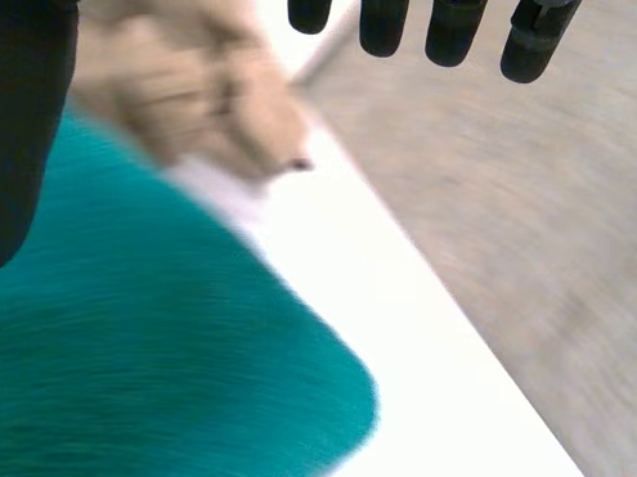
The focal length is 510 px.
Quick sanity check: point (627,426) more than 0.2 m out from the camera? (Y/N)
Y
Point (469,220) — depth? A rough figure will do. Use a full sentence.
The distance from the camera to point (469,220) is 70 cm.
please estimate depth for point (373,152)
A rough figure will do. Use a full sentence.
Point (373,152) has a depth from the camera of 82 cm.
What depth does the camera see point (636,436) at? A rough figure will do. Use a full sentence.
Point (636,436) has a depth from the camera of 55 cm.
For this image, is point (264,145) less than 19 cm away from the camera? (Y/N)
N
